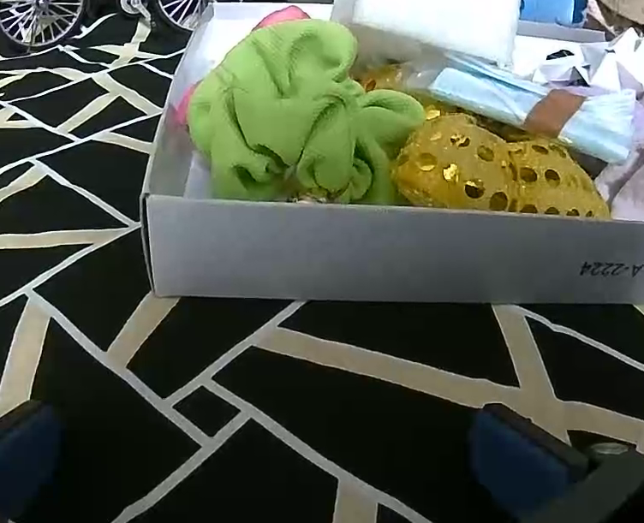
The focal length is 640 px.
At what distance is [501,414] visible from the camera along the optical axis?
13.0cm

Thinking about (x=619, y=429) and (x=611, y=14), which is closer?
(x=619, y=429)

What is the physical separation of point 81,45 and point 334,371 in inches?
12.45

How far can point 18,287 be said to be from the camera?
187 millimetres

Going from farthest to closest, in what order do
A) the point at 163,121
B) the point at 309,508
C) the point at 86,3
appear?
1. the point at 86,3
2. the point at 163,121
3. the point at 309,508

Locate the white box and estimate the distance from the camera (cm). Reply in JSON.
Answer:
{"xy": [496, 258], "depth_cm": 18.5}

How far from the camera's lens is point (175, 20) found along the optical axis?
0.41 m

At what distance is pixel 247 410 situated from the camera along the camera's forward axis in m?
0.16

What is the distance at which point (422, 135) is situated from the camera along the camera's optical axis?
0.20 metres

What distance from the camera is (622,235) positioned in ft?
0.60

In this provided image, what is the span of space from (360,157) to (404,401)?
72 mm

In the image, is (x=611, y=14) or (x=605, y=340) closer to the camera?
(x=605, y=340)

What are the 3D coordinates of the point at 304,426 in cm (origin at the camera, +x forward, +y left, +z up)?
(15.7, 0.4, -4.1)

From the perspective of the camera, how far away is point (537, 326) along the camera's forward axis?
19.2 cm

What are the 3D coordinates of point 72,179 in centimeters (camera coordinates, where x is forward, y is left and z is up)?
(24.2, 10.0, 3.3)

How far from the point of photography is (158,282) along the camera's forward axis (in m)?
0.18

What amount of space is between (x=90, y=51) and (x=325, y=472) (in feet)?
1.05

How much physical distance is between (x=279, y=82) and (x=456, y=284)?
0.09m
